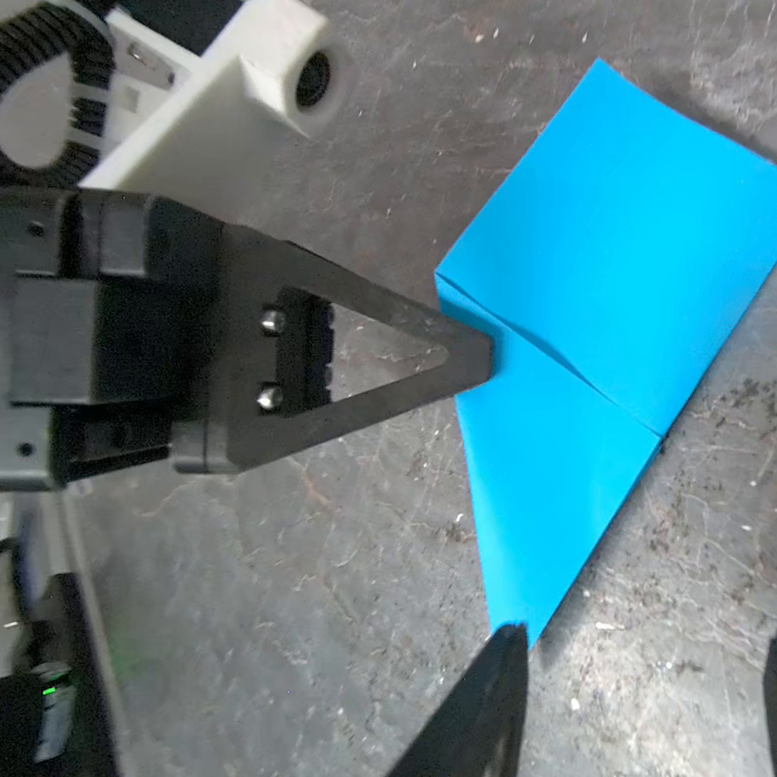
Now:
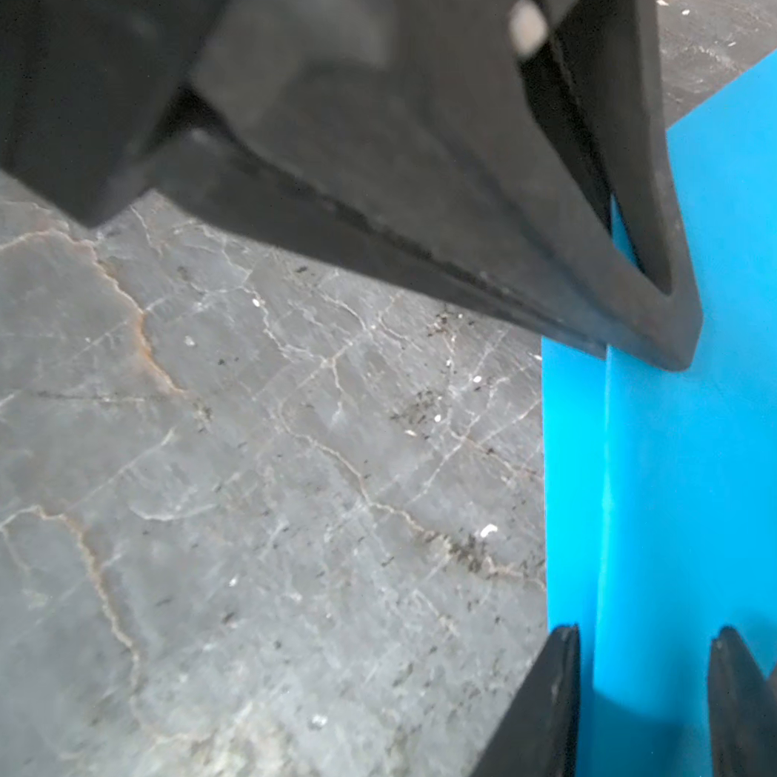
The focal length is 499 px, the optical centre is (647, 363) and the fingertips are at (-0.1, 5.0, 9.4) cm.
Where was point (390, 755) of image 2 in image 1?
[445, 637]
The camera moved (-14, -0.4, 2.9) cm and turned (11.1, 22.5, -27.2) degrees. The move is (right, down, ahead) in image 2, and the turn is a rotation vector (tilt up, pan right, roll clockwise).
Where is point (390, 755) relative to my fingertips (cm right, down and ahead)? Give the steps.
Same point in image 1: (445, 637)
Lens distortion: small
With the camera's turn undone = (445, 637) rotated by (-11.1, -22.5, 27.2) degrees = (-118, 661)
Shift in x = -118 - 390 = -508 px
Pixels from centre = -118 - 647 = -765 px
Depth = (focal length * move right - pixels from centre * move ahead) / shift = (499 * (-14) - (-765) * 2.9) / (-508) = (-6986 - (-2218.5)) / (-508) = -4767.5 / (-508) = 9.4 cm
Right of the camera: about -4.8 cm
Down from the camera: about 6.9 cm
From the fingertips = (right, down, depth) - fingertips = (-4.8, 6.9, 9.4) - (-0.1, 5.0, 9.4) = (-4.7, 1.9, 0.0) cm
Is that point where the fingertips would close? maybe
